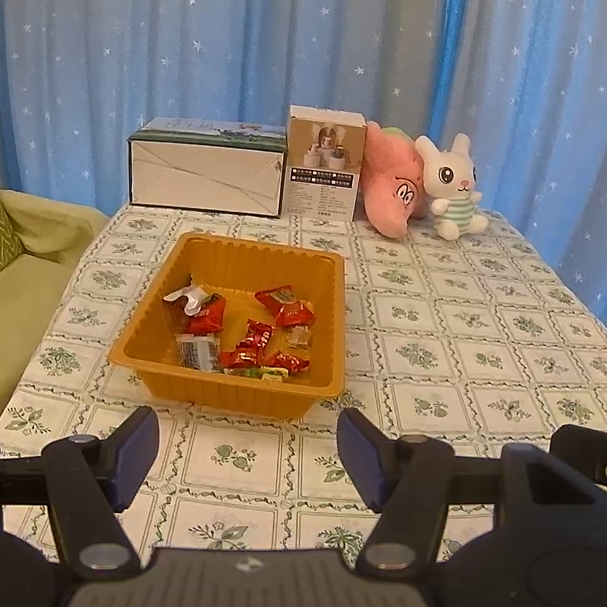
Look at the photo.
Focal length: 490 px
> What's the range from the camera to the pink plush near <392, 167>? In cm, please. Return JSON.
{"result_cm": 84}
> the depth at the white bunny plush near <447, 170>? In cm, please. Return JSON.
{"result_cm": 80}
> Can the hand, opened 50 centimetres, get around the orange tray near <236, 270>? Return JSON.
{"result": true}
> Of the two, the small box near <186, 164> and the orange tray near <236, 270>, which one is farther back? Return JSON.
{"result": "small box"}
